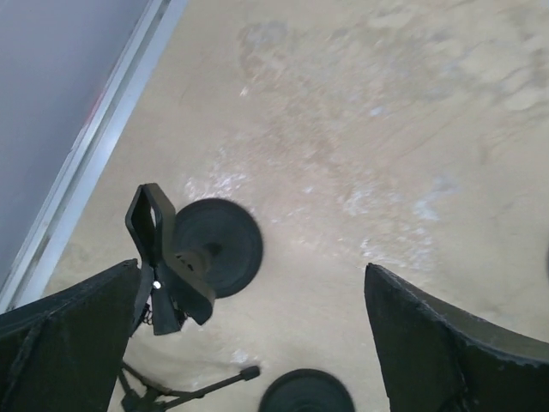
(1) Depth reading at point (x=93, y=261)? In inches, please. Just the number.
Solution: 16.0
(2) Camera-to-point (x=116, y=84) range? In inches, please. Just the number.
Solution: 16.7
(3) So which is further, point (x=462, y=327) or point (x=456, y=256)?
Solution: point (x=456, y=256)
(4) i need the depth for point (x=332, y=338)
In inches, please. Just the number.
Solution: 16.3
